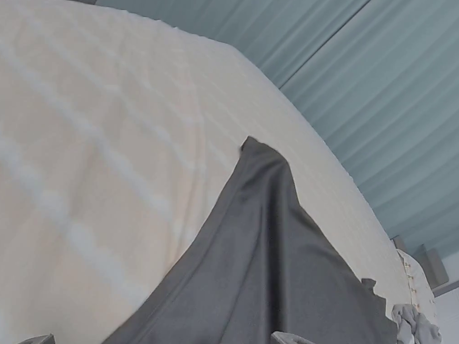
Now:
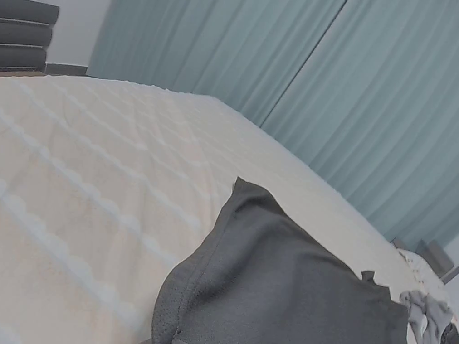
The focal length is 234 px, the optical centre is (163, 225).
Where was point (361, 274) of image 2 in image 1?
[361, 280]
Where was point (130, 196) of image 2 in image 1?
[67, 159]
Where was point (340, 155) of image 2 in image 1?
[359, 137]
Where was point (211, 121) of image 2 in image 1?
[221, 70]
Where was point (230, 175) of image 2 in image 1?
[231, 138]
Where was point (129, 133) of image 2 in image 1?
[101, 68]
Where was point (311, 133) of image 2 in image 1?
[333, 106]
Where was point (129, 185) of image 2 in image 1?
[71, 141]
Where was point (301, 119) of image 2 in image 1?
[324, 90]
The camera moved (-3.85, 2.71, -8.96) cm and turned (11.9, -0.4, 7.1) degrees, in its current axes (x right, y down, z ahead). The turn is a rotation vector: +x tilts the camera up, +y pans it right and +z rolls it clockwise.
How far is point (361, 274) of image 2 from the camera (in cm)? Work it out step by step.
In image 1: (361, 280)
Lens distortion: too large to triangulate
Depth ≈ 46.0 cm
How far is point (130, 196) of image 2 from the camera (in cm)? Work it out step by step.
In image 1: (67, 159)
Lens distortion: too large to triangulate
Depth ≈ 26.6 cm
